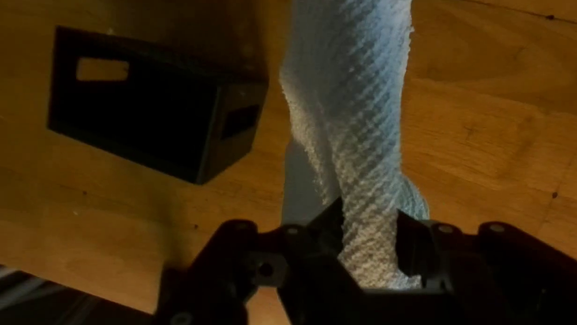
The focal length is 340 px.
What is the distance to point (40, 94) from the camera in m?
0.42

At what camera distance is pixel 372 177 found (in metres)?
0.14

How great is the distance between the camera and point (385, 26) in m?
0.14

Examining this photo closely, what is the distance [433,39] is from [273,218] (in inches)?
9.93

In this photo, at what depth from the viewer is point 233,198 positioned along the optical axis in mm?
408

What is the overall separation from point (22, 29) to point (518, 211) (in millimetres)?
583

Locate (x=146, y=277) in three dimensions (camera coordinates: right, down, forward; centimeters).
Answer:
(-19.0, 15.4, 46.2)

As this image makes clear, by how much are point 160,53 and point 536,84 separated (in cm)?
34.6

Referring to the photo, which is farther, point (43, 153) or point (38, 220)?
point (38, 220)

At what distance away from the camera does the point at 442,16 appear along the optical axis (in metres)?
0.32

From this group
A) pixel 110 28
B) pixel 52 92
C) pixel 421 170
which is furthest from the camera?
pixel 110 28

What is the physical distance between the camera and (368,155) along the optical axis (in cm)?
14.1

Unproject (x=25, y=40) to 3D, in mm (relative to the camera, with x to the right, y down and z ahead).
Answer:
(-306, -142, 407)

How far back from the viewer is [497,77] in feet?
1.05

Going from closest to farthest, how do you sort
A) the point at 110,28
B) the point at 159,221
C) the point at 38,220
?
the point at 110,28 → the point at 159,221 → the point at 38,220

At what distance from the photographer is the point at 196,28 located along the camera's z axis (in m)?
0.36

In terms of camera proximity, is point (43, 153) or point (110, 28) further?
point (43, 153)

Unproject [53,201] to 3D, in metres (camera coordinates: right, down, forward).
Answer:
(-0.312, 0.052, 0.461)

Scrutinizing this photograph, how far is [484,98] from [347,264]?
10.50 inches

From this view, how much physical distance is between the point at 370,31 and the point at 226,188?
0.30 meters

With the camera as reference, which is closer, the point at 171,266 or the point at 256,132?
the point at 256,132

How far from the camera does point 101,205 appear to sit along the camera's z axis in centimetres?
44.7

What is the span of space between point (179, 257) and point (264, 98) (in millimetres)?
236
